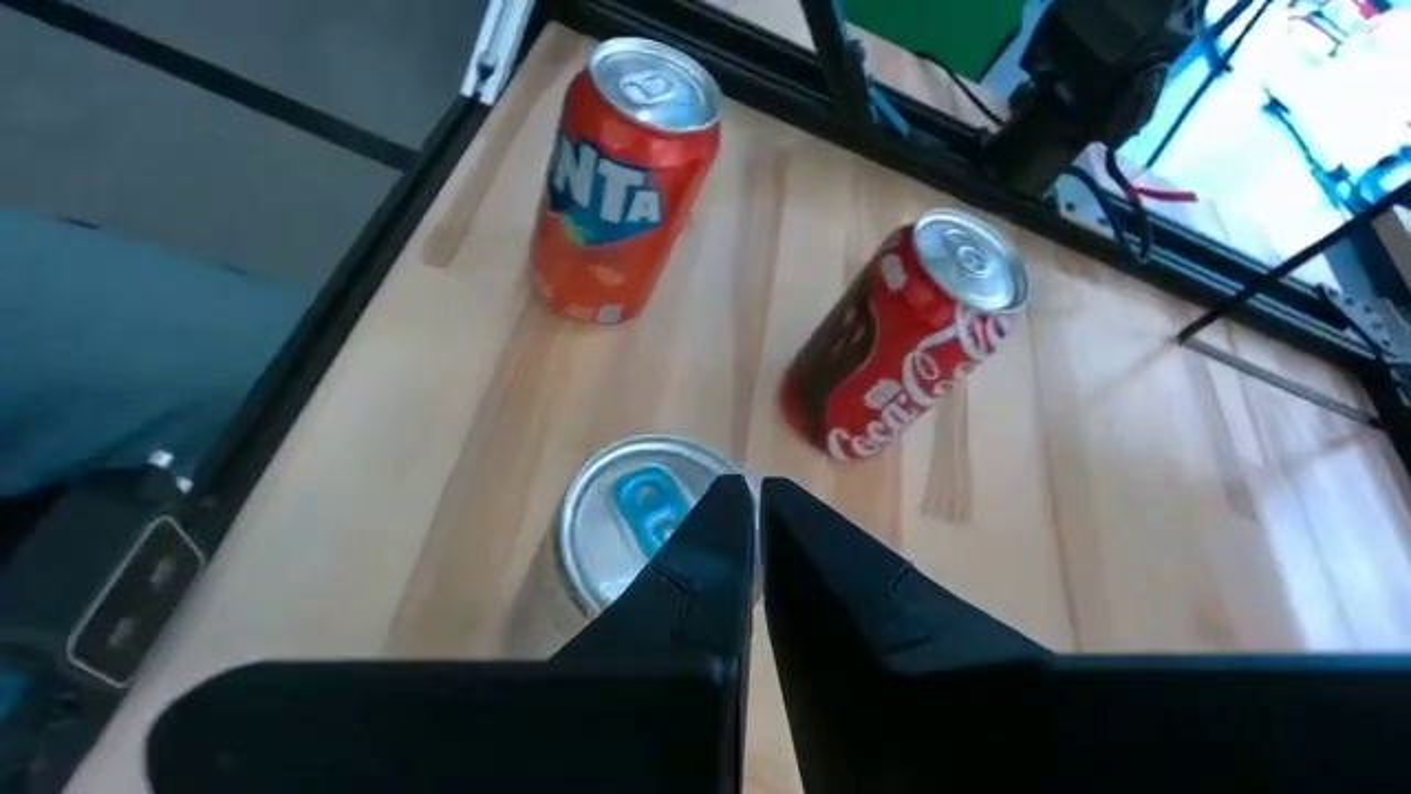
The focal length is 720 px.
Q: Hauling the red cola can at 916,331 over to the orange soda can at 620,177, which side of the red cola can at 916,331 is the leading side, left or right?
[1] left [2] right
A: 1
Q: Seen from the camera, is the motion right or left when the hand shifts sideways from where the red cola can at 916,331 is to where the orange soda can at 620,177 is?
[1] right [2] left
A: 2
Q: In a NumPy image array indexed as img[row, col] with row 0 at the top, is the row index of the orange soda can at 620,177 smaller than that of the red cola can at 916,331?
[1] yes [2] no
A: 1
